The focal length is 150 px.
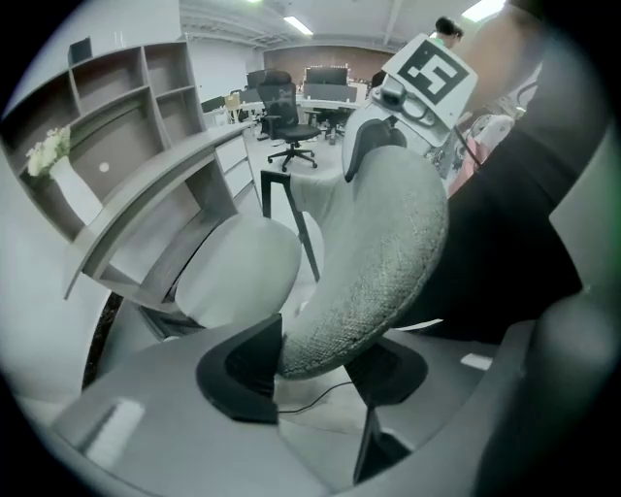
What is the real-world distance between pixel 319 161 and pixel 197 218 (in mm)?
1706

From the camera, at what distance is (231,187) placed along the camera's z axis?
67.6cm

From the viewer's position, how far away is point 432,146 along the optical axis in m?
0.119

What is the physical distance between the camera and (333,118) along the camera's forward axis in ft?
7.080

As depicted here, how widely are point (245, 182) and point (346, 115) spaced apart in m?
2.524

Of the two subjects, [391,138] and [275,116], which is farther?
[275,116]

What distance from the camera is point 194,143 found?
1.488 feet

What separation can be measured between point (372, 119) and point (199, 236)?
3.028ft

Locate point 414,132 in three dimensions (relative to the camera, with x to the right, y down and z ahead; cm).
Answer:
(12.2, -13.1, 12.3)

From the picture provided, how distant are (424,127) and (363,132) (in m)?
0.076

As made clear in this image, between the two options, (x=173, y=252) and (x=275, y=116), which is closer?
(x=173, y=252)

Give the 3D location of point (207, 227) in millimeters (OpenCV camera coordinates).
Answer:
(-609, -106, 765)

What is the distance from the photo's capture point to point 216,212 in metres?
0.833

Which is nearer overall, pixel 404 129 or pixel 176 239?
pixel 404 129

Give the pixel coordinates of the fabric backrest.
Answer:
[378, 253]

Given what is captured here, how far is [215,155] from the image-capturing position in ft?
1.681

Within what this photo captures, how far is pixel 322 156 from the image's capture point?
1.974 metres

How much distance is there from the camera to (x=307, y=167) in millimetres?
1754
